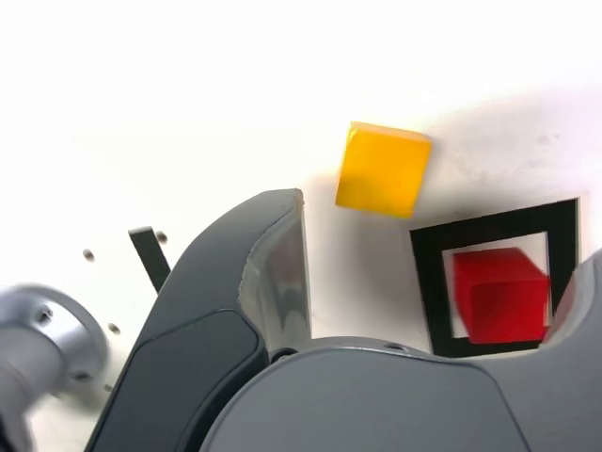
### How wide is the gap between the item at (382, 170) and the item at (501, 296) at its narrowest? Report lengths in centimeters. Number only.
5

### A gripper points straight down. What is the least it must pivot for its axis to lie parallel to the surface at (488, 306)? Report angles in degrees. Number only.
87

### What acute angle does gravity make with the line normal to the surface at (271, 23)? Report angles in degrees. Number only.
0

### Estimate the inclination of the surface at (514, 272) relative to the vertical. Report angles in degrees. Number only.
1

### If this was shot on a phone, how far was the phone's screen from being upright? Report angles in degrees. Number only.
67

